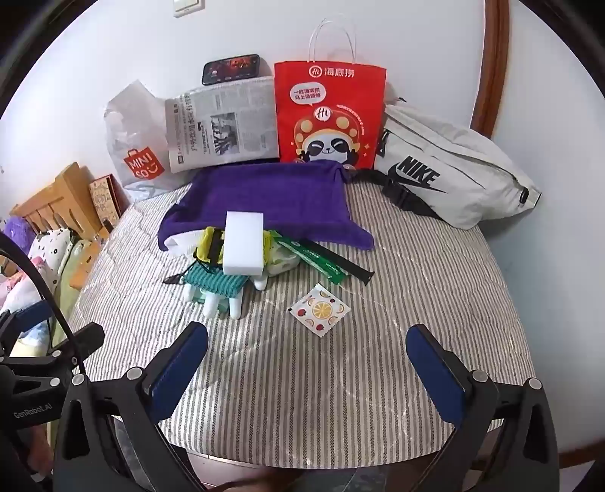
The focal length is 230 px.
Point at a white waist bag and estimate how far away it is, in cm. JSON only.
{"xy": [450, 166], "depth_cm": 37.1}
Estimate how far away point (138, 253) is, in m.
0.394
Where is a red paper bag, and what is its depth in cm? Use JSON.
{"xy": [328, 105], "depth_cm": 41.6}
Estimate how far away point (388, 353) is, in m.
0.273
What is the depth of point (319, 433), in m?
0.213
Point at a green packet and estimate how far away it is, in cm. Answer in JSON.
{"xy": [309, 257], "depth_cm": 35.1}
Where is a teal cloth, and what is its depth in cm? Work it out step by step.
Pixel: (221, 284)
Endpoints: (211, 292), (218, 268)
Size in pixels = sqrt((218 - 211)**2 + (292 - 268)**2) = 25 px
Actual size ~ 3.4 cm
Distance = focal length * actual size / size in pixels = 230 * 3.4 / 25 = 31.3 cm
